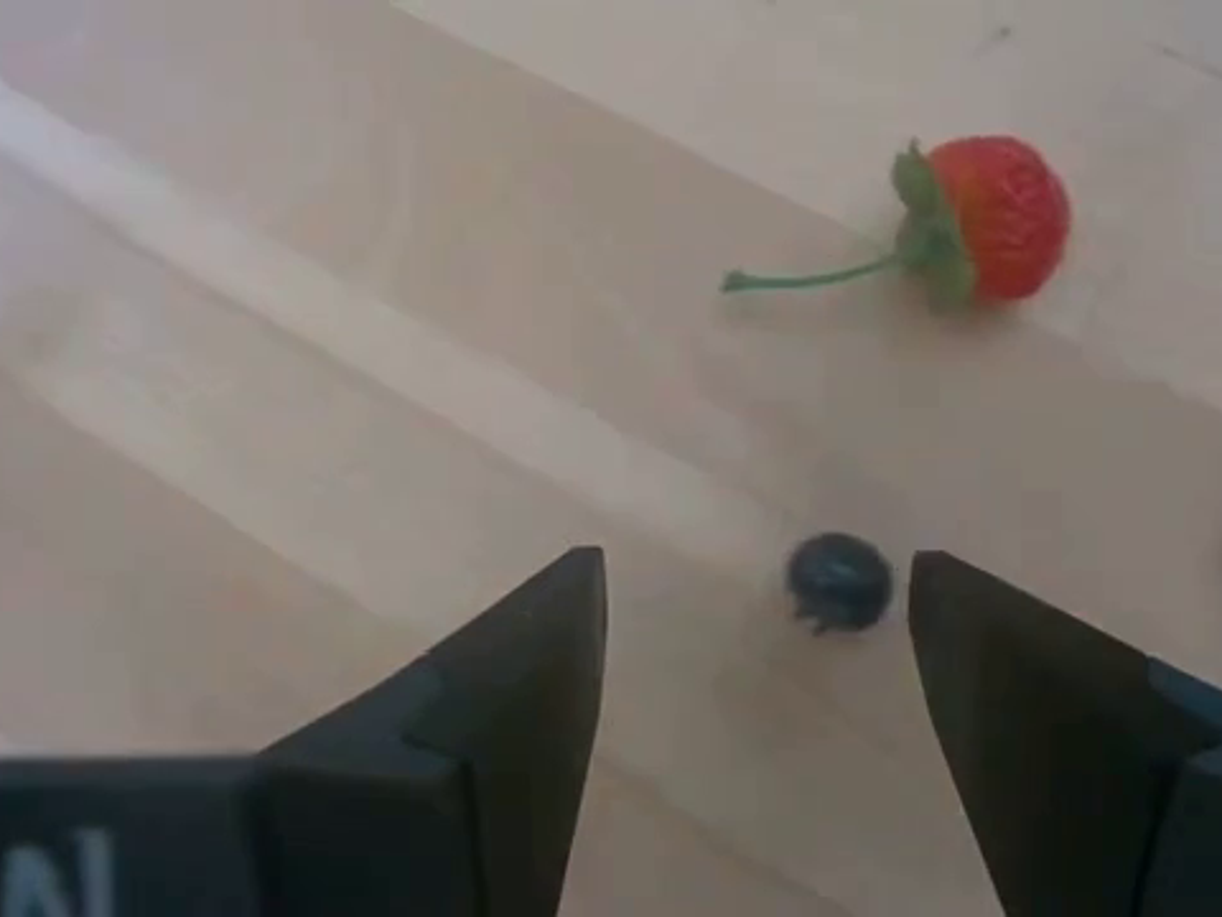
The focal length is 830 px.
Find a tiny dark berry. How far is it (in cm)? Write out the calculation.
Position in the image: (841, 584)
Edges: (787, 583), (892, 583)
Apparent size = 892 - 787 = 105 px
True size ~ 1.6 cm
Distance from the camera = focal length * true size / apparent size = 830 * 1.6 / 105 = 12.6 cm
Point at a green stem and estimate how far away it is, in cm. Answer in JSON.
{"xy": [826, 276], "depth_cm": 13.7}
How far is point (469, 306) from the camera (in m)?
0.142
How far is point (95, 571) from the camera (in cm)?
14.1
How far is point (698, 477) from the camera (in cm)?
13.4
